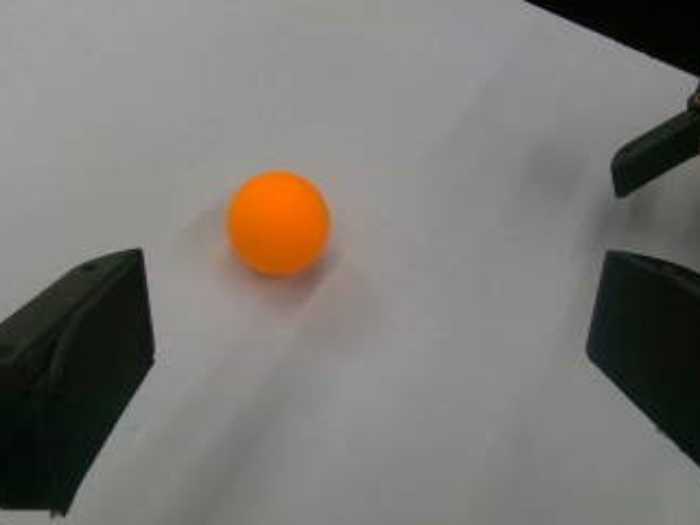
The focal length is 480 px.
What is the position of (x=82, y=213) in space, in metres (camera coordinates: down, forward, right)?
(-0.021, 0.192, -0.113)

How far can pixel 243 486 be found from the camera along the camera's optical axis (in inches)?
5.94

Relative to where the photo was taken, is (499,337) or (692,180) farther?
(692,180)

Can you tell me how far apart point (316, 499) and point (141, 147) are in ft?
0.559

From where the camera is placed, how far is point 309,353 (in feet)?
0.594

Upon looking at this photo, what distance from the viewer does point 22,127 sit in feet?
0.684

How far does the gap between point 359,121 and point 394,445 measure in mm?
168

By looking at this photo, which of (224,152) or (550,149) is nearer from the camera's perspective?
(224,152)

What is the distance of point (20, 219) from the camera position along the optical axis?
0.184 m

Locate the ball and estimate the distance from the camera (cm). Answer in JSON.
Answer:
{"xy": [278, 222], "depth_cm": 17.1}

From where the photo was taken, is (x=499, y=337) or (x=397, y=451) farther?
(x=499, y=337)

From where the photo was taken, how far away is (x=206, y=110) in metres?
0.239

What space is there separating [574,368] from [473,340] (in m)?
0.045

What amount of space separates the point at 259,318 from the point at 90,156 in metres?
0.111

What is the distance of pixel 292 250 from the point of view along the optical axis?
0.174m

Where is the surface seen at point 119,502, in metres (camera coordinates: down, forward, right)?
(0.074, 0.140, -0.071)

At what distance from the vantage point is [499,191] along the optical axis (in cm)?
25.4

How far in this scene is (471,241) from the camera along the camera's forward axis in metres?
0.231
